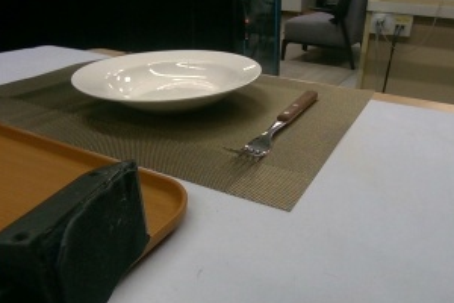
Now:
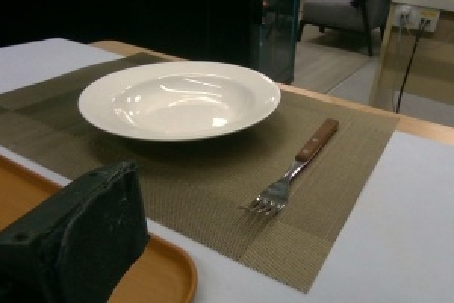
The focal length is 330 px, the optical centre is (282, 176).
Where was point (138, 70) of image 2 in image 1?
[128, 57]
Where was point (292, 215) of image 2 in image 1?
[276, 159]
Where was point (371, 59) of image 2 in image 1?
[353, 72]
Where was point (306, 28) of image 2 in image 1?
[289, 47]
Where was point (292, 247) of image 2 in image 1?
[276, 181]
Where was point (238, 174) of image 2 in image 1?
[224, 134]
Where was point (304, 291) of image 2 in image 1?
[288, 210]
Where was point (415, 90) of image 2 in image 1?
[396, 91]
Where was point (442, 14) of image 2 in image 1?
[415, 19]
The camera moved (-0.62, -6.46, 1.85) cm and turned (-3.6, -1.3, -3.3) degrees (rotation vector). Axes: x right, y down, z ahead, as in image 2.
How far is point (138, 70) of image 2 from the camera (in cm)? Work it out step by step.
In image 1: (128, 57)
Lens distortion: small
With the camera's turn undone = (128, 57) rotated by (3.6, 1.3, 3.3) degrees = (141, 26)
Parallax in y = 26 - 70 = -44 px
Pixels from centre = 26 - 176 = -150 px
Depth = (focal length · move down - pixels from centre · move ahead) / parallax = (330 · (-6.46) - (-150) · 1.85) / (-44) = (-2131.8 - (-277.5)) / (-44) = -1854.3 / (-44) = 42.1 cm
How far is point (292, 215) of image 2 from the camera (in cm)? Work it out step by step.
In image 1: (276, 159)
Lens distortion: small
With the camera's turn undone = (276, 159) rotated by (3.6, 1.3, 3.3) degrees = (285, 138)
Parallax in y = 138 - 215 = -77 px
Pixels from centre = 138 - 176 = -38 px
Depth = (focal length · move down - pixels from centre · move ahead) / parallax = (330 · (-6.46) - (-38) · 1.85) / (-77) = (-2131.8 - (-70.3)) / (-77) = -2061.5 / (-77) = 26.8 cm
